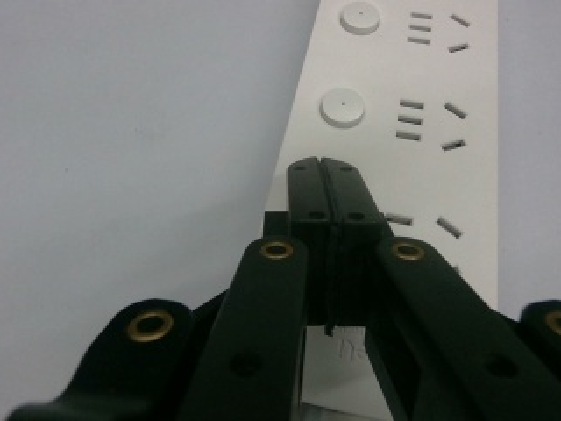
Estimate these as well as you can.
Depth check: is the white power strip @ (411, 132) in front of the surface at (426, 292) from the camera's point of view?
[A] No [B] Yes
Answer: [A]
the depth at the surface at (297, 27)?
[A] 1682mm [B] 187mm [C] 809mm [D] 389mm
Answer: [B]
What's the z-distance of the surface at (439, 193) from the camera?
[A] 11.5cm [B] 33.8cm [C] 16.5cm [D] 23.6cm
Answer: [A]
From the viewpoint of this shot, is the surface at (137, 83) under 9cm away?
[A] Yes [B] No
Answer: [B]
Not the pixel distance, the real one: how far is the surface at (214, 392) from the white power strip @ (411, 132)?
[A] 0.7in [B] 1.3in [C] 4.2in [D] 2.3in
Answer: [C]
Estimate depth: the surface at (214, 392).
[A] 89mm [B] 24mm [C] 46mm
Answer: [C]
